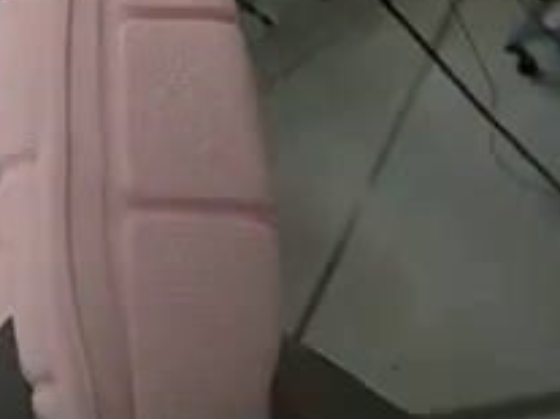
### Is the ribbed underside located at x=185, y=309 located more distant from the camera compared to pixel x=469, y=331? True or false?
false

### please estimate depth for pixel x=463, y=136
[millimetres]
Maybe 3537 mm.

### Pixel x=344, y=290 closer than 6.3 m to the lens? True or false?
true

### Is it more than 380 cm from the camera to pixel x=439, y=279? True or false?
false

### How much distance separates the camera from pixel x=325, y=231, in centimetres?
The camera is 388.4 cm from pixel x=325, y=231.

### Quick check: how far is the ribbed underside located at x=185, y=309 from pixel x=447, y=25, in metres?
4.487 m or so.

